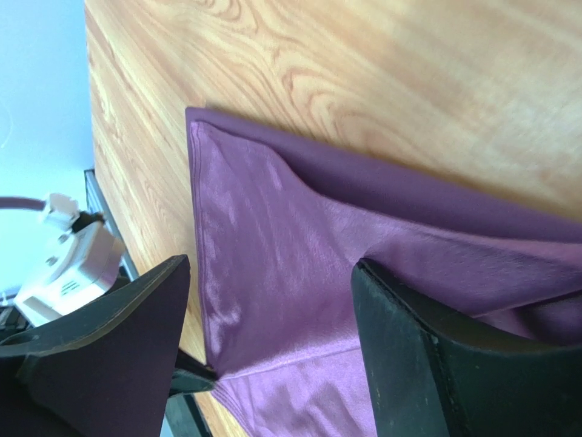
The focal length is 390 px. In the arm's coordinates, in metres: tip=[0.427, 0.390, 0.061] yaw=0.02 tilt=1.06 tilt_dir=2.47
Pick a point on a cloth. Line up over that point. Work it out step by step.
Cloth: pixel (306, 207)
Spot straight below the gripper: (335, 242)
Offset right in the picture ≈ -0.018 m
Offset up in the picture ≈ 0.012 m
Picture right, in the arm's axes = (cos(yaw), sin(yaw)) = (cos(0.02), sin(0.02)) = (1.000, 0.020)
Picture up, in the arm's axes = (-sin(yaw), cos(yaw)) = (-0.020, 1.000)
Move = offset right · picture right + offset up · picture up = -0.018 · (1.000, 0.020) + 0.012 · (-0.020, 1.000) = (-0.018, 0.012) m
Goal = tip + move = (0.427, 0.390) + (-0.018, 0.012) = (0.409, 0.402) m
Length of the move = √((-0.018)² + 0.012²) = 0.022 m
Lined up to begin with (within 0.02 m)? 0.022 ≥ 0.02, so no
